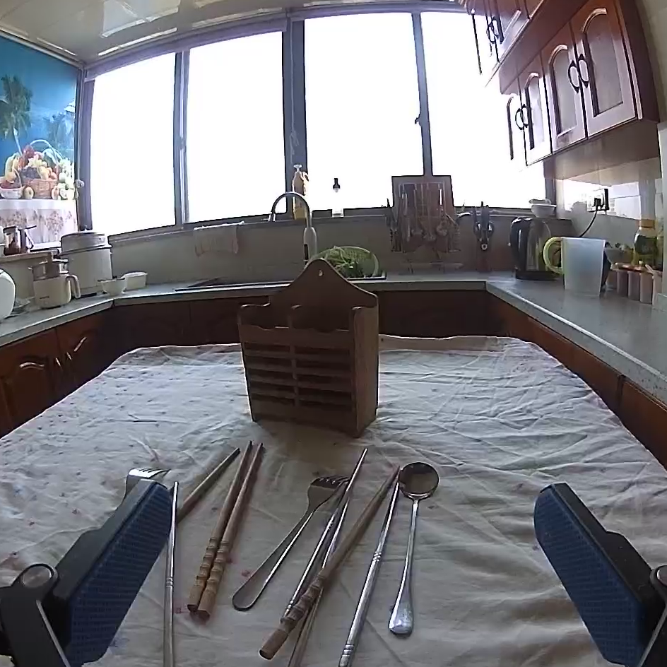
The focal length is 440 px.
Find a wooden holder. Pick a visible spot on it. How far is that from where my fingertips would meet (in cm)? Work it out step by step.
Where the fingertips would meet: pixel (354, 478), depth: about 12.9 cm
Wooden holder: pixel (310, 362), depth: about 47.1 cm
Ahead = object depth - fingertip depth = 47.1 - 12.9 = 34.2 cm
Right of the fingertips: about -4.5 cm
Down from the fingertips: about -3.2 cm
Straight-line distance = sqrt(ahead^2 + right^2 + down^2) = sqrt(34.2^2 + (-4.5)^2 + (-3.2)^2) = 34.6 cm
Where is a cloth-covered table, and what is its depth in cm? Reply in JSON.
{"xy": [518, 439], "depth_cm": 42.8}
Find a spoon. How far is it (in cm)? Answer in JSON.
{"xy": [412, 538], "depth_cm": 29.7}
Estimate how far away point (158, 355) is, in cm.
80.2
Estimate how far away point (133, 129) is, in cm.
208.0
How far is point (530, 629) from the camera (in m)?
0.197
